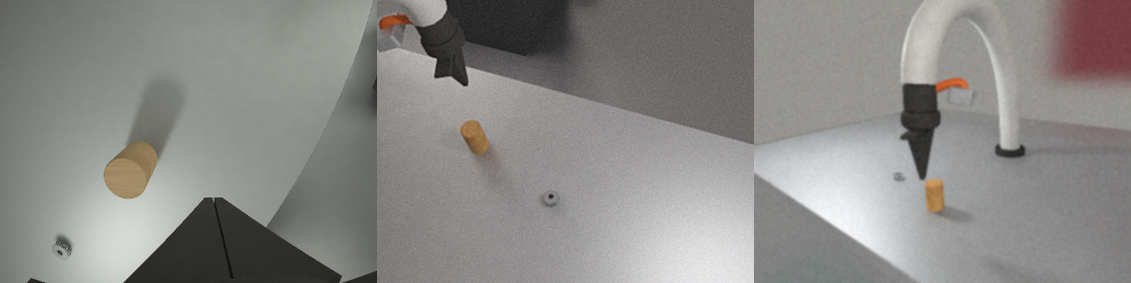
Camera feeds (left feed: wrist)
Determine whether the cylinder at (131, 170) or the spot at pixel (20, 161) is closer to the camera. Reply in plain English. Depth-wise, of the cylinder at (131, 170) and the spot at pixel (20, 161), the nearer is the cylinder at (131, 170).
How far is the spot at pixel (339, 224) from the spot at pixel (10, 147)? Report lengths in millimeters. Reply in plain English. The estimated distance from the spot at pixel (10, 147) to the spot at pixel (339, 224) is 1646 millimeters.
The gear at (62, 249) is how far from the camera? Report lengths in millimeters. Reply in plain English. Measured from the camera, the gear at (62, 249) is 248 millimeters away.
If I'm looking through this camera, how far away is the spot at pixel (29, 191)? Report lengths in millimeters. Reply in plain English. By my estimate, the spot at pixel (29, 191) is 246 millimeters from the camera.
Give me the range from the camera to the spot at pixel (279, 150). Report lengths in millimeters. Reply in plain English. The spot at pixel (279, 150) is at a depth of 224 millimeters.
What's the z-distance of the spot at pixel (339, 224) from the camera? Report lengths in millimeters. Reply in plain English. The camera depth at the spot at pixel (339, 224) is 1224 millimeters.
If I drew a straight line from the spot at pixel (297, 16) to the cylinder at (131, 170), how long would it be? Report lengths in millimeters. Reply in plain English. The segment joining the spot at pixel (297, 16) and the cylinder at (131, 170) has a length of 213 millimeters.
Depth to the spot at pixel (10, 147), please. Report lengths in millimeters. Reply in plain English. The distance from the camera to the spot at pixel (10, 147) comes out to 233 millimeters.
